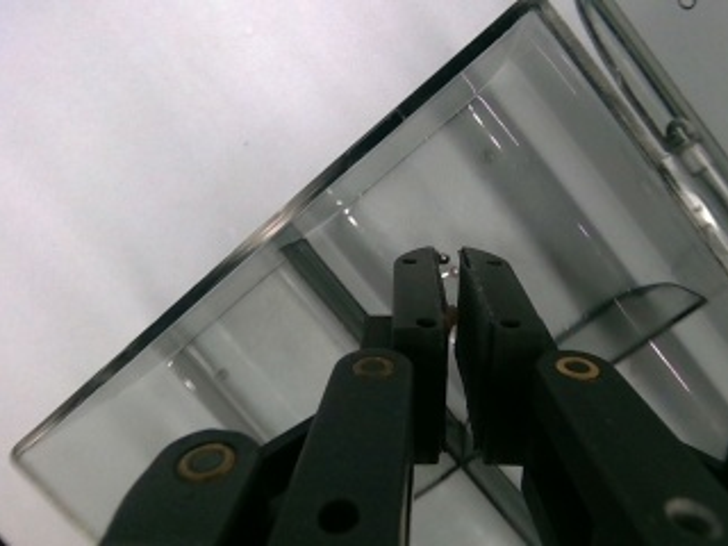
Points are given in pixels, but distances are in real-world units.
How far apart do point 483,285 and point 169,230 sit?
8.6 cm

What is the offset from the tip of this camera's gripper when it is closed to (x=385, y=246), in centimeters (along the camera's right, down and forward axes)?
(-1.3, -1.3, 1.1)

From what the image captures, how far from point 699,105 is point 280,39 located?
9.6 cm

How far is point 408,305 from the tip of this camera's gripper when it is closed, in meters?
0.03

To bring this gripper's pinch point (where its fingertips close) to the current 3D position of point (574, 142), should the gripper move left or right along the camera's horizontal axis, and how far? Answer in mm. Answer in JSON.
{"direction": "right", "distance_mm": 30}

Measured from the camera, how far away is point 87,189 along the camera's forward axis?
0.438ft

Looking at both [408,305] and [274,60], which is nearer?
[408,305]

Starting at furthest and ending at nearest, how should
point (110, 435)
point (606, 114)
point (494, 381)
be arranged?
point (110, 435)
point (606, 114)
point (494, 381)

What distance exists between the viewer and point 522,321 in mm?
74

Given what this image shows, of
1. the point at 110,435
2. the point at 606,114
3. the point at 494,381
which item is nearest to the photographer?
the point at 494,381

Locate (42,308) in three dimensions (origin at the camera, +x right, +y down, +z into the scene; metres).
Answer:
(-0.088, 0.010, 0.144)

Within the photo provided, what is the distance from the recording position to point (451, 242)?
11.9 centimetres

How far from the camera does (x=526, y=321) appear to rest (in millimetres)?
74

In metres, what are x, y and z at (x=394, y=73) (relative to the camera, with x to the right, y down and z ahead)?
(0.007, -0.046, 0.114)

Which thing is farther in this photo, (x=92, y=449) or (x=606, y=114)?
(x=92, y=449)

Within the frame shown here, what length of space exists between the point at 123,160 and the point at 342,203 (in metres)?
0.06

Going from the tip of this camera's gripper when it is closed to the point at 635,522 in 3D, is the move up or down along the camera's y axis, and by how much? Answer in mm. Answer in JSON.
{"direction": "down", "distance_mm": 17}

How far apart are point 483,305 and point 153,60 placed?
0.328 ft

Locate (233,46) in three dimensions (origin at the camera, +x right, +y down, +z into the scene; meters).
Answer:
(-0.031, -0.053, 0.119)

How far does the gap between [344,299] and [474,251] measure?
3.7 centimetres

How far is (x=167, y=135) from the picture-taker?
4.98 inches

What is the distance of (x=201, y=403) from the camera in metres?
0.14

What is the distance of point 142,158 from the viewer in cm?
12.9

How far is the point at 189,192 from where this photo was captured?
129 millimetres

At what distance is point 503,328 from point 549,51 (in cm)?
7.0

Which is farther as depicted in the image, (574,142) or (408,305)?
(574,142)

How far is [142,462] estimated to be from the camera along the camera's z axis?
0.15 metres
